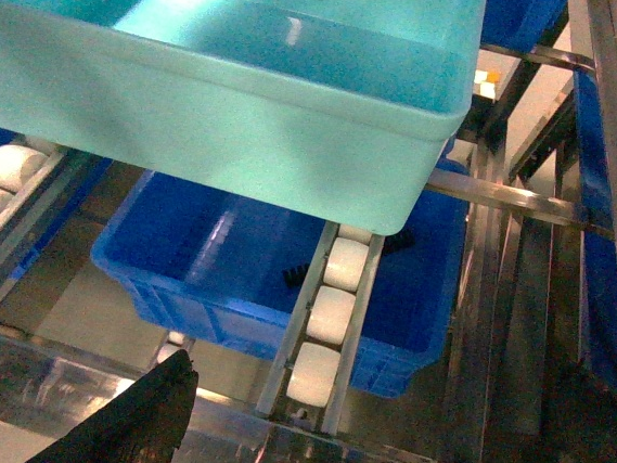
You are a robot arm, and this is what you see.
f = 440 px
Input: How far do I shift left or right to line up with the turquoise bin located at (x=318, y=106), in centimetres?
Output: Left: 1.9 centimetres.
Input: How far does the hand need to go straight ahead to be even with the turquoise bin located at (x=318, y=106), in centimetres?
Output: 12.1 centimetres.
